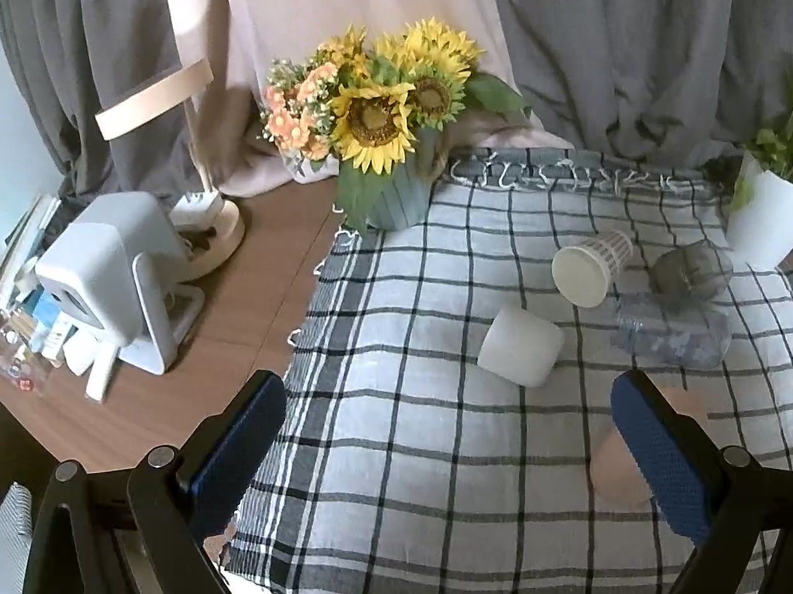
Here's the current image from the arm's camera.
Prompt: Quick one: the white plant pot at <763, 231> or the white cup at <522, 345>, which is farther out from the camera?
Response: white plant pot

Prompt: Give me the width of the white cup at <522, 345>, please. (in inches) Number only.
Response: 2.6

